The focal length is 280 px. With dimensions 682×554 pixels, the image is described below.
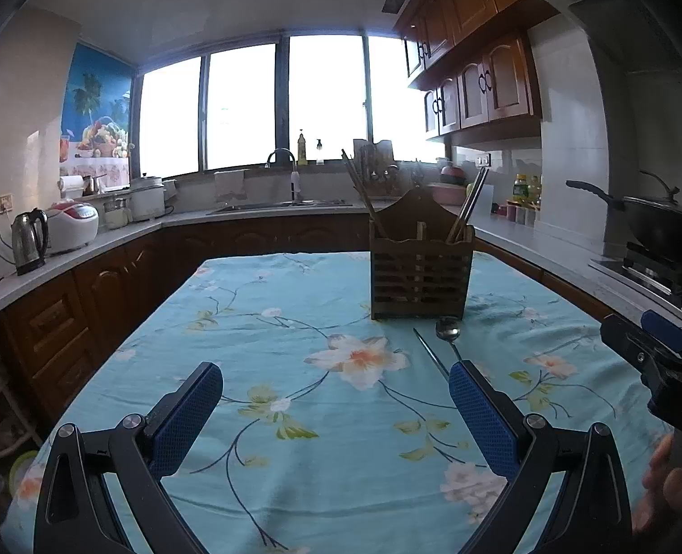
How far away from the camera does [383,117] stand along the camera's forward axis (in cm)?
185.4

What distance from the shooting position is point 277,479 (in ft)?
0.51

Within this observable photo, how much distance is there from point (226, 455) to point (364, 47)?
2.47 m

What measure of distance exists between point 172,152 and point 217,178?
58.7 cm

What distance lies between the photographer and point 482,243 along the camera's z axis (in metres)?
0.80

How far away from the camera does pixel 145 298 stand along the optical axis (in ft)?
3.71

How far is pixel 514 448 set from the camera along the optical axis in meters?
0.05

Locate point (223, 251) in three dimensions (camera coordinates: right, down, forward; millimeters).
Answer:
(-613, -138, 1363)

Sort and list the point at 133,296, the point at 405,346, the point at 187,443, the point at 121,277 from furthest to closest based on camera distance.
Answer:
the point at 133,296 > the point at 121,277 > the point at 405,346 > the point at 187,443

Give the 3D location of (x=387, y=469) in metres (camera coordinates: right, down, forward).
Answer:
(0.035, 0.139, 0.164)

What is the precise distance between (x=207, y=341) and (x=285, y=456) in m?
0.20

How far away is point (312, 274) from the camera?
56.1 centimetres

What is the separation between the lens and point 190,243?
1331 millimetres

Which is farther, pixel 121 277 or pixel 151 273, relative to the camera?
pixel 151 273

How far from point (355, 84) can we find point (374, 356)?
2142 mm

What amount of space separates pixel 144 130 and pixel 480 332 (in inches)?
102.73

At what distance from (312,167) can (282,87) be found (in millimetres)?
731

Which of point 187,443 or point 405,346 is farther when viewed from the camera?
point 405,346

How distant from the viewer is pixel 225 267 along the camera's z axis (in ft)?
2.02

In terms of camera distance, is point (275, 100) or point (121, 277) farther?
point (275, 100)

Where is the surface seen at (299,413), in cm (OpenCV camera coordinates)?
(-3.5, 11.9, 22.0)

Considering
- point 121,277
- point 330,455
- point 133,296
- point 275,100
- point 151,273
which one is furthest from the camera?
point 275,100

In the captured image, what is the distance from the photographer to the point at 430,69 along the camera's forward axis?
4.138 ft
